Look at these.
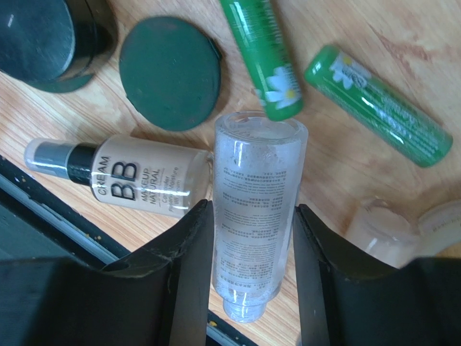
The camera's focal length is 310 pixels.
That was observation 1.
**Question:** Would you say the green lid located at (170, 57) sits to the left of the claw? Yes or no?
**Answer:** yes

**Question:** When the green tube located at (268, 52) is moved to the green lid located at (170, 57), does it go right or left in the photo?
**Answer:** left

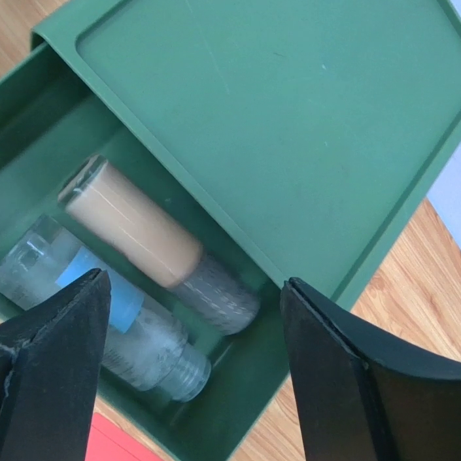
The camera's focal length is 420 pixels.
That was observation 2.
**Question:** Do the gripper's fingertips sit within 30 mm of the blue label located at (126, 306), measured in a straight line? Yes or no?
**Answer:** no

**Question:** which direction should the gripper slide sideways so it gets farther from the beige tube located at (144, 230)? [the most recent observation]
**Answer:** right

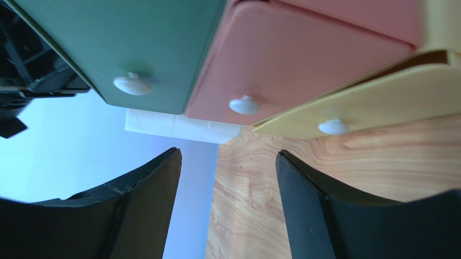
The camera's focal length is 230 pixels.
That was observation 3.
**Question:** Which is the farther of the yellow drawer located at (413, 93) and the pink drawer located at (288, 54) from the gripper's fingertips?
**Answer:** the yellow drawer

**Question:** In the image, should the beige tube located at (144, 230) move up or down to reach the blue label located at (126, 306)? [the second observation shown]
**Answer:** down

